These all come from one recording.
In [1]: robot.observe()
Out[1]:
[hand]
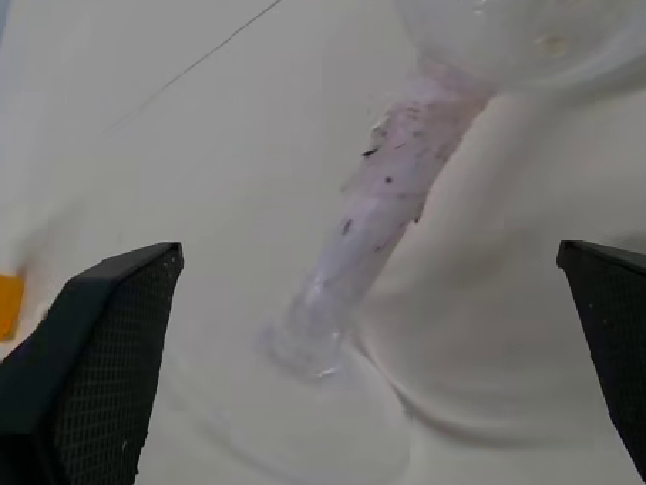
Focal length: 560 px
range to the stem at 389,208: 133 millimeters.
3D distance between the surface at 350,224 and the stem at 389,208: 12 millimeters.
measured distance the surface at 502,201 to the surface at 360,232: 36 millimeters.
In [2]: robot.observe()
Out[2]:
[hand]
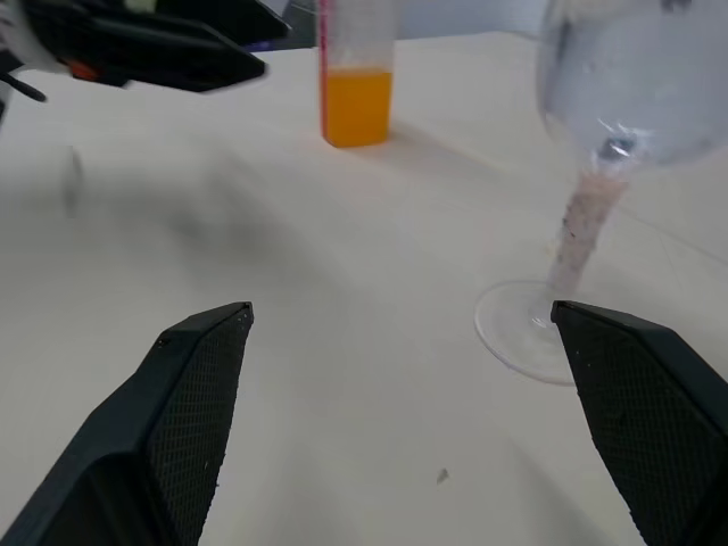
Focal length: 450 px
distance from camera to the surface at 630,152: 139 millimeters.
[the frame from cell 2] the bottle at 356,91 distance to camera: 355 millimeters.
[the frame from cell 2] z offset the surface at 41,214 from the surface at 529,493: 129 millimeters.
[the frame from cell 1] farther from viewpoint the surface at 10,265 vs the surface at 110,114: The surface at 10,265.
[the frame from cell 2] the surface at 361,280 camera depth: 236 millimeters.
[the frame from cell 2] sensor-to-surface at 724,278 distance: 250 millimeters.
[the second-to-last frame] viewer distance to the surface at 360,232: 138 millimeters.
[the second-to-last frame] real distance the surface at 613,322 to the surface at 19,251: 482 millimeters.
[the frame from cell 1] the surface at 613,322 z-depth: 86 millimeters.
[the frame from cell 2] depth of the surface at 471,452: 161 millimeters.
